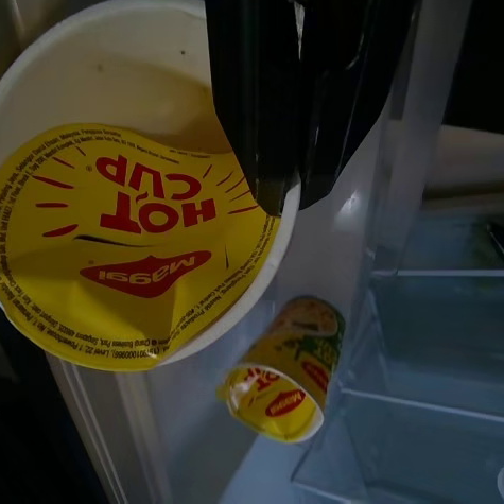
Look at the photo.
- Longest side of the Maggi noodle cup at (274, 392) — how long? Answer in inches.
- Maybe 4.8 inches.
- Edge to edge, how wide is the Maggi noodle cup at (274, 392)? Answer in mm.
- My estimate is 70 millimeters.
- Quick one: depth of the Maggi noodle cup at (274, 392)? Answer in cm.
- About 34.6 centimeters.
